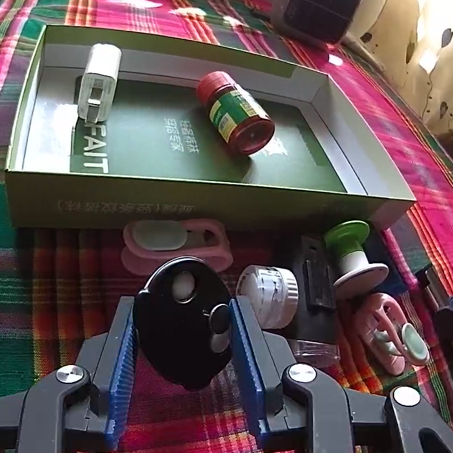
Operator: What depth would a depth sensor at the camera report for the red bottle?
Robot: roughly 0.212 meters
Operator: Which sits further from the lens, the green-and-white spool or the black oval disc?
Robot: the green-and-white spool
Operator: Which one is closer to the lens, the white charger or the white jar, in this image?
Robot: the white jar
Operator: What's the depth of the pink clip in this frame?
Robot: roughly 0.145 meters
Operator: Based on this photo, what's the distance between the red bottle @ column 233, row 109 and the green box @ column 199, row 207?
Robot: roughly 0.086 meters
